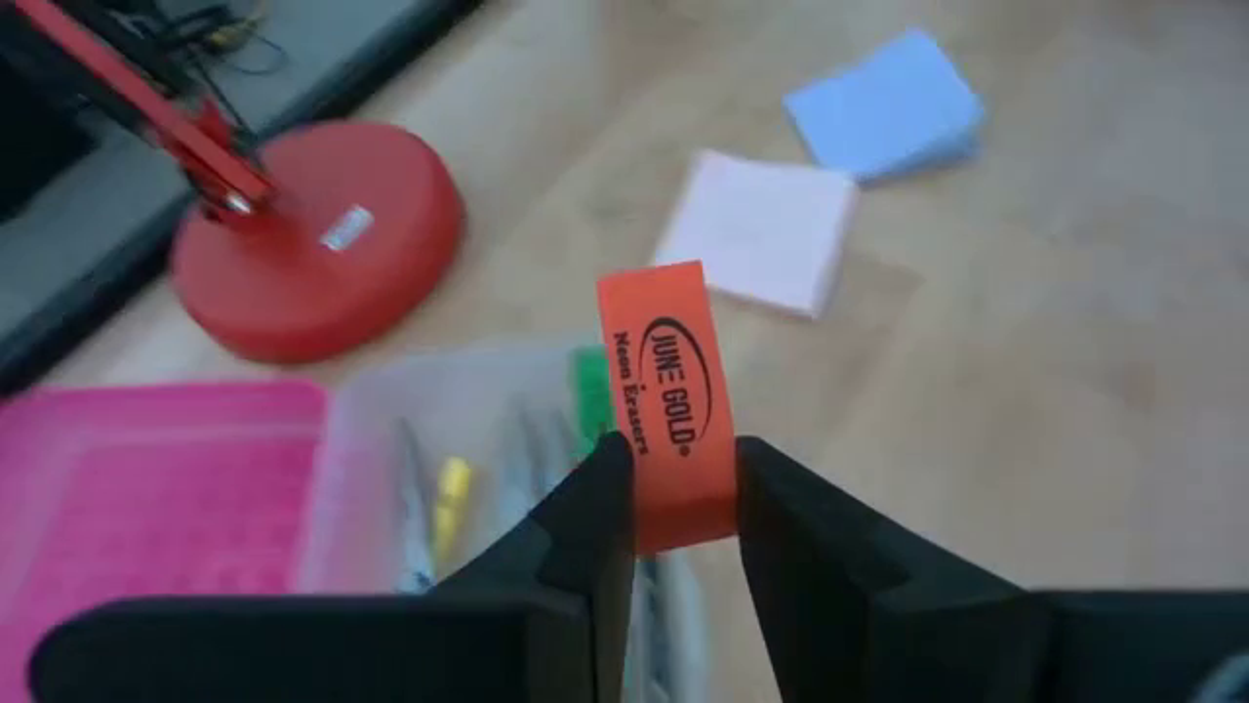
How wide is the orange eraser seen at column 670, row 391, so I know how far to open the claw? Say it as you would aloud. two centimetres
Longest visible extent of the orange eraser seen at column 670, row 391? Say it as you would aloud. five centimetres
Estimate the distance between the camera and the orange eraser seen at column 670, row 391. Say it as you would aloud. eleven centimetres
